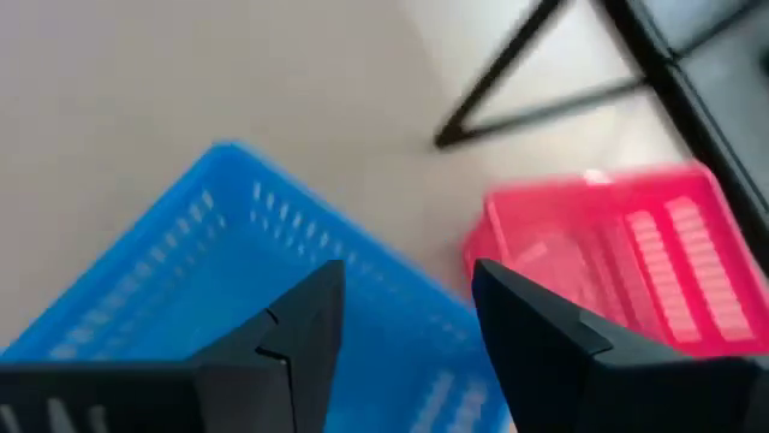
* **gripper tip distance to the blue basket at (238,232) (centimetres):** 11.6
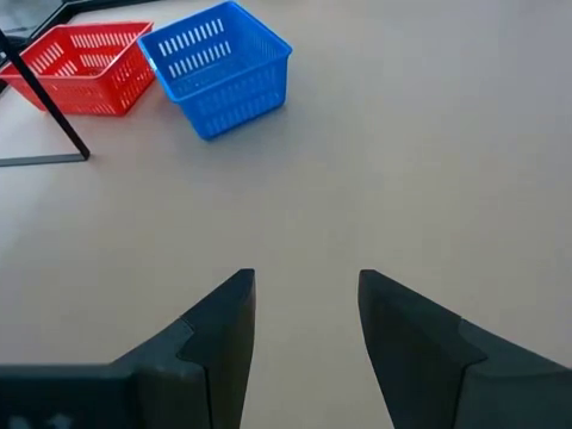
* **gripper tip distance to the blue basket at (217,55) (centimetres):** 40.3
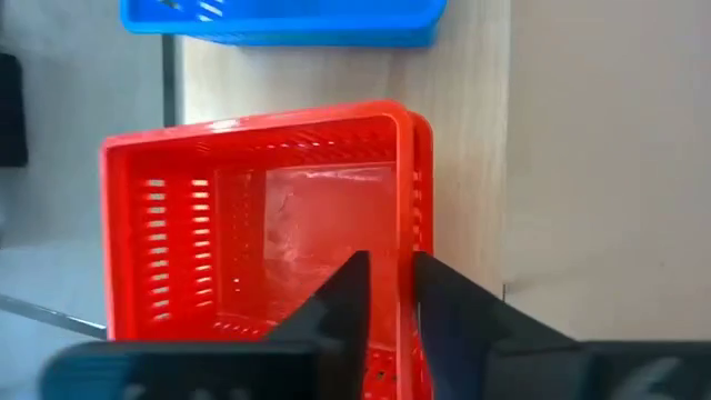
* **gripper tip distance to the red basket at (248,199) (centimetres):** 12.0
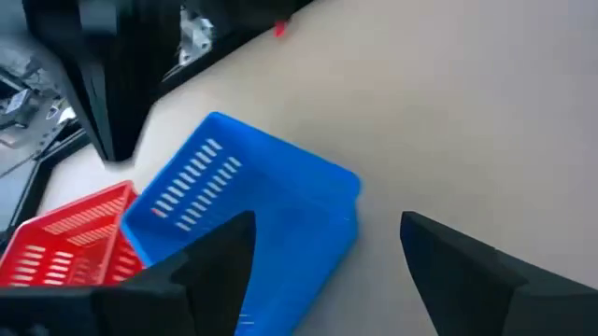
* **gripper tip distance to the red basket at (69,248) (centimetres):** 32.8
